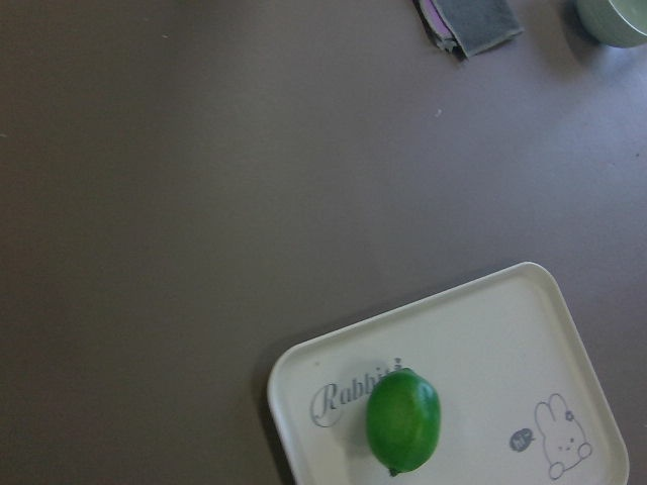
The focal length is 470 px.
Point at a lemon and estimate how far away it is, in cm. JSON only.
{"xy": [402, 411], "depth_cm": 31.2}
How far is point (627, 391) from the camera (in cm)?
46.0
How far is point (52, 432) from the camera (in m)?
0.27
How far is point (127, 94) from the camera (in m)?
0.34
